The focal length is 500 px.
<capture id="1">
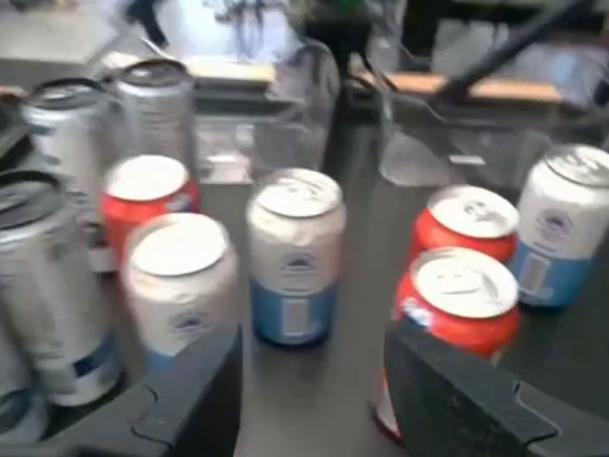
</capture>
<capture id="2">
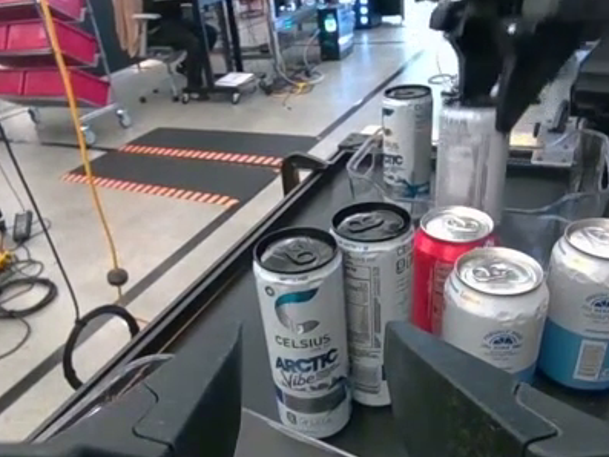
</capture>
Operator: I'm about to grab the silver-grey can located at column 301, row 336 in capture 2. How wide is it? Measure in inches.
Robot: 2.1
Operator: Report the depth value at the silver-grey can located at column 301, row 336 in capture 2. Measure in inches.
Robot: 12.4
